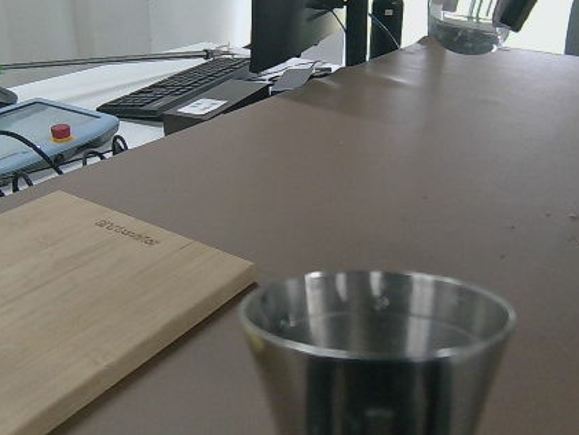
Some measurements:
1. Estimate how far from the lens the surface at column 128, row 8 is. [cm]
238.0 centimetres
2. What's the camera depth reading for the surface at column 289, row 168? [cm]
71.9 centimetres
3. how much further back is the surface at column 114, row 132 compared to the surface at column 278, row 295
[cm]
94.8 centimetres
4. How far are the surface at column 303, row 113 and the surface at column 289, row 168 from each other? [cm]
20.3 centimetres
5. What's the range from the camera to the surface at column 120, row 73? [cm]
146.5 centimetres
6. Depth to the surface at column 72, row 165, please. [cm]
97.9 centimetres
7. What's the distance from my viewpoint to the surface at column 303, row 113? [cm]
89.9 centimetres
